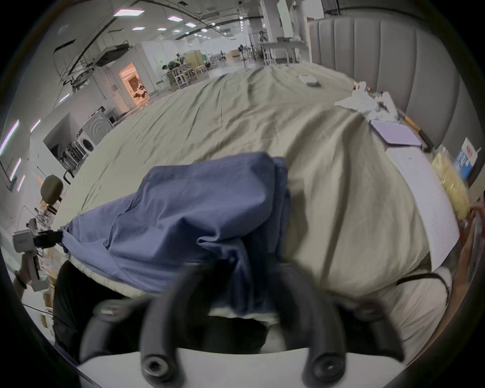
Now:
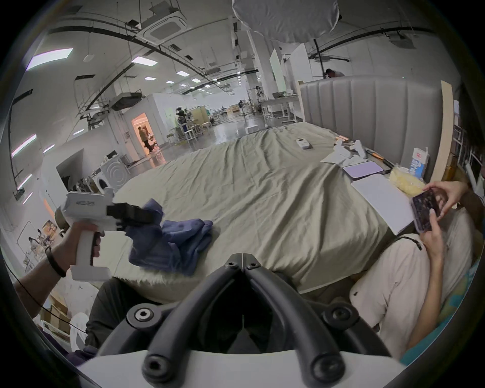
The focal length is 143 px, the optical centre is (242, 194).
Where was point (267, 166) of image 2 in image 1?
[247, 101]
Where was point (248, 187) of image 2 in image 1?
[210, 131]
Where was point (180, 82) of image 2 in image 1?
[173, 28]
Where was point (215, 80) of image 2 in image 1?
[213, 25]
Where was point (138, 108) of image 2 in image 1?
[125, 59]
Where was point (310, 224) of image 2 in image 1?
[308, 222]
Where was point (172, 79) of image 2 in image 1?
[163, 26]
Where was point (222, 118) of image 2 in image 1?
[220, 63]
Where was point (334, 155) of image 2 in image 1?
[354, 102]
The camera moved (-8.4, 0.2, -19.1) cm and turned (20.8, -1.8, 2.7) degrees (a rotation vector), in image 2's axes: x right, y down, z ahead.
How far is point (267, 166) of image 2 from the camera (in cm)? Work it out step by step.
Match in image 1: (247, 101)
Lens distortion: too large to triangulate
Depth by eye ≈ 59.1 cm
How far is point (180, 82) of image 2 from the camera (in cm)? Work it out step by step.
Match in image 1: (173, 28)
Lens distortion: too large to triangulate
Depth by eye ≈ 569.4 cm
